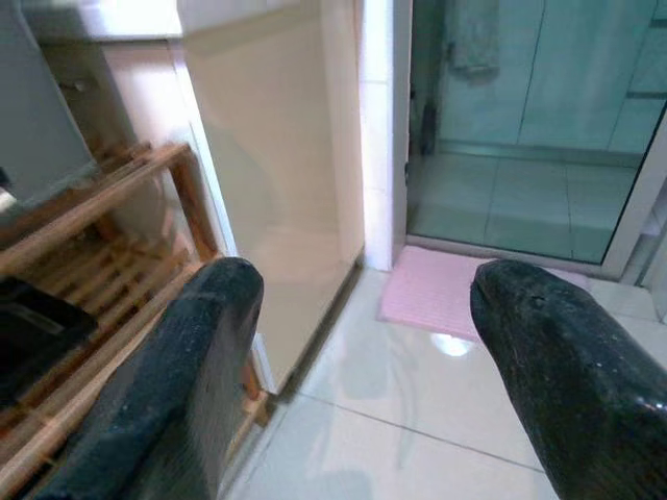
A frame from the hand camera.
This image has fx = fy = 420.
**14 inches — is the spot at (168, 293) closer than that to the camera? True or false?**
false

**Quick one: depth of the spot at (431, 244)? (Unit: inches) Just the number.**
50

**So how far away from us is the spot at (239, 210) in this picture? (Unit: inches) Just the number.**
25

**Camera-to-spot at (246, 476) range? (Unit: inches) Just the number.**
32

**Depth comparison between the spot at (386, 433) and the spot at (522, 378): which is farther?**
spot at (386, 433)

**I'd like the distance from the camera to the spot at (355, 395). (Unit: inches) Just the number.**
36

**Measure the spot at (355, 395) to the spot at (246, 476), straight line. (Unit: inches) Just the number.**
11

